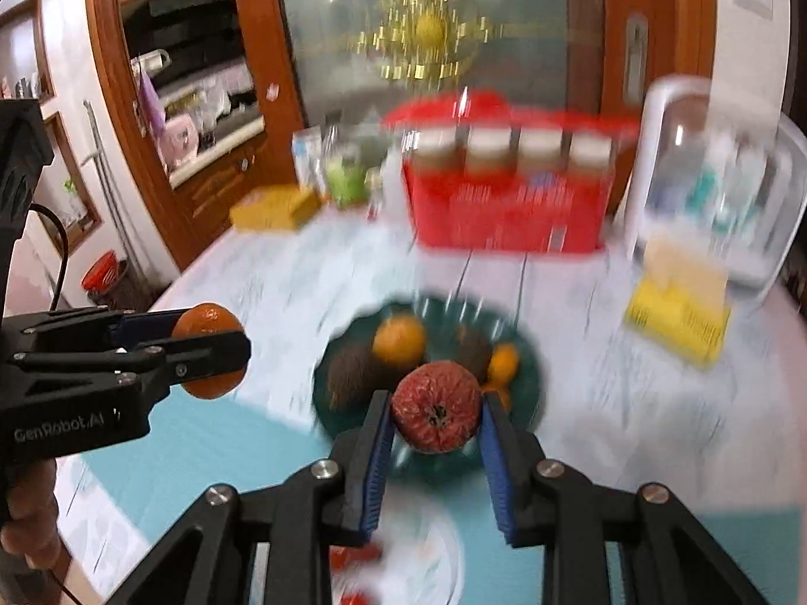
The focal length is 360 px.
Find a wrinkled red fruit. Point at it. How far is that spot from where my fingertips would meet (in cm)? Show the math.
Where the fingertips would meet: pixel (438, 406), depth ≈ 12.9 cm
Wrinkled red fruit: pixel (435, 415), depth ≈ 10.7 cm
Forward = object depth − fingertip depth = 10.7 − 12.9 = -2.2 cm
Right of the fingertips ≈ -0.1 cm
Down from the fingertips ≈ -0.3 cm
Straight-line distance = √(forward² + right² + down²) = √((-2.2)² + (-0.1)² + (-0.3)²) = 2.2 cm
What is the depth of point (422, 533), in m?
0.270
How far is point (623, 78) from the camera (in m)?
0.434
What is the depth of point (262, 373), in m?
0.408
